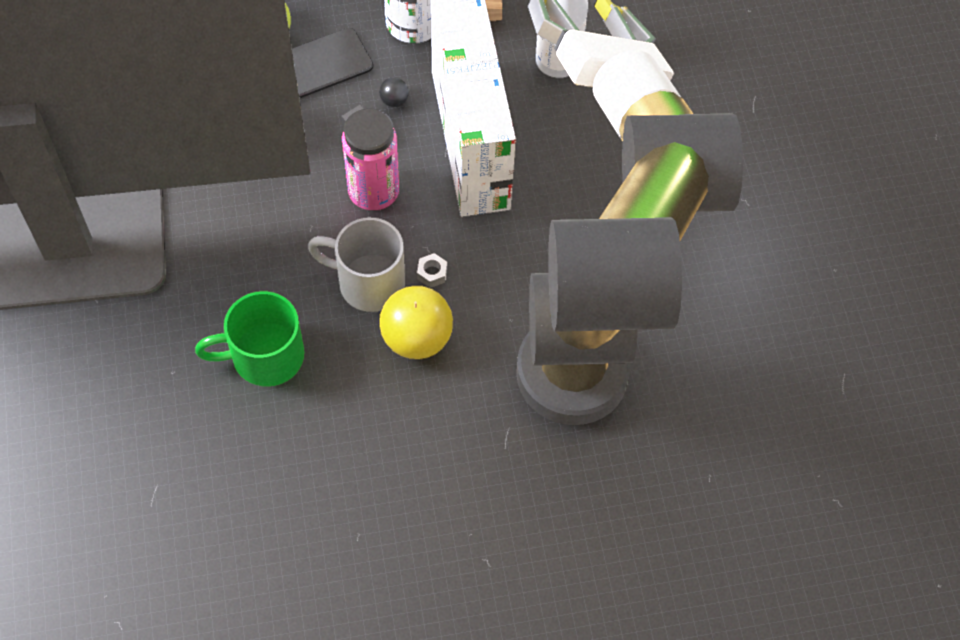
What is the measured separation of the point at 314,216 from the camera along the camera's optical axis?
1.782 metres

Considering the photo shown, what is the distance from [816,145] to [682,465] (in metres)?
0.465

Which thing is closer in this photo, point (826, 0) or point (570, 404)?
point (570, 404)

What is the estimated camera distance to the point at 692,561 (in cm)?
159.6

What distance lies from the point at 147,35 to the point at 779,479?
0.815 m

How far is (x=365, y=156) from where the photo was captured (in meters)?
1.684

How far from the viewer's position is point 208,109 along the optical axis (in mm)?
1561

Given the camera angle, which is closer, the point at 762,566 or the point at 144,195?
the point at 762,566

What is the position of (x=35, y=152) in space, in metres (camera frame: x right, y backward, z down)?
(-0.460, -1.544, -0.173)

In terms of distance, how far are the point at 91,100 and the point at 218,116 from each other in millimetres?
131

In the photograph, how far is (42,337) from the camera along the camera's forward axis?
67.03 inches

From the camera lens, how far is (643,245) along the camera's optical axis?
4.106 ft

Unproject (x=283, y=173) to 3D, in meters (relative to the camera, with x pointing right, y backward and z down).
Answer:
(-0.222, -1.686, -0.165)

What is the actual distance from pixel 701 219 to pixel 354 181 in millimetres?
417

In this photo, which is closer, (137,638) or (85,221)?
(137,638)

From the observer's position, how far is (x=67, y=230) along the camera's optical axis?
1.685 m

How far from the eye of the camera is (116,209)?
5.806 ft
